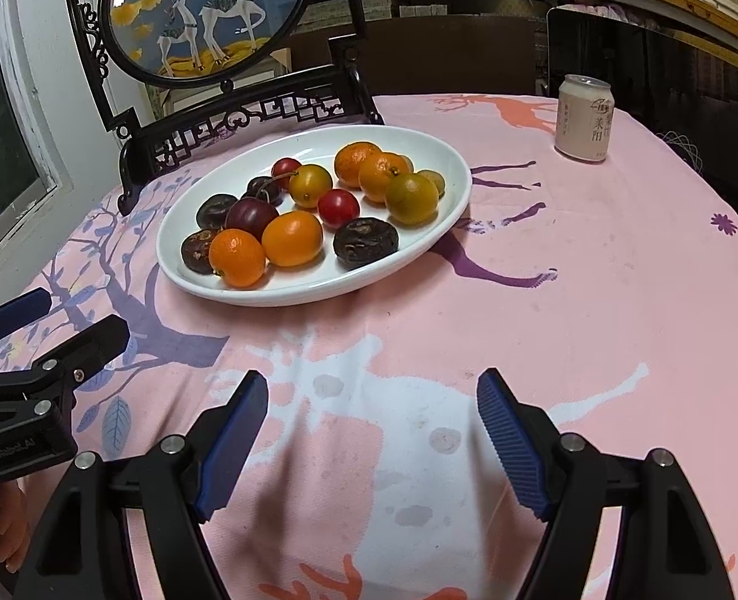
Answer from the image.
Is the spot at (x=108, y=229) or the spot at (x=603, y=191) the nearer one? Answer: The closer one is the spot at (x=603, y=191).
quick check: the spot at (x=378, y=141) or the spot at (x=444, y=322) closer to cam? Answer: Should be the spot at (x=444, y=322).
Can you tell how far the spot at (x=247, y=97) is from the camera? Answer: 394 mm or so.
